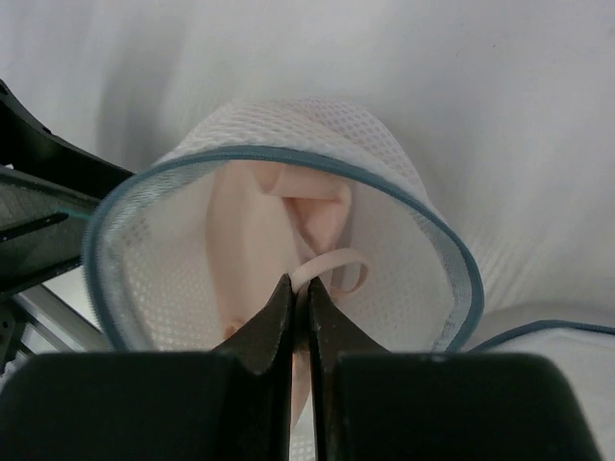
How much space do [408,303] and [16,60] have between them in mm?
358

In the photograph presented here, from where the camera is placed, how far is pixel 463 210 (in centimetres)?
19.8

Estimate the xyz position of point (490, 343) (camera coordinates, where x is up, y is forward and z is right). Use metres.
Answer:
(-0.059, 0.198, 0.098)

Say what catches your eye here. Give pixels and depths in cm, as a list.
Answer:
- pale peach bra [252, 235]: 15.8 cm

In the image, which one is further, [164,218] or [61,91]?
[61,91]

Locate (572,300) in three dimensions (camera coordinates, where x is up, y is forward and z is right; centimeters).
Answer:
(-3.4, 18.4, 13.2)

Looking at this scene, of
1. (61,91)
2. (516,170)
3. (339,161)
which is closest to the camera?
(339,161)

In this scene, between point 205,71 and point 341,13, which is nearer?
point 341,13

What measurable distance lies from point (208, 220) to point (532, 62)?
0.174 meters

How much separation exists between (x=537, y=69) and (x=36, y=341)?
0.416 meters

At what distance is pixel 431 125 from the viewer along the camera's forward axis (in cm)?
20.0

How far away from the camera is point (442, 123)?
0.649 feet

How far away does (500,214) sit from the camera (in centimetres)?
19.2

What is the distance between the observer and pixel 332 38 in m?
0.214

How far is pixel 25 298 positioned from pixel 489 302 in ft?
1.201

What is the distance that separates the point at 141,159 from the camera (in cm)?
26.8

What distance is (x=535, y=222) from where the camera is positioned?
0.612ft

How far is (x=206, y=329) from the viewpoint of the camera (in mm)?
174
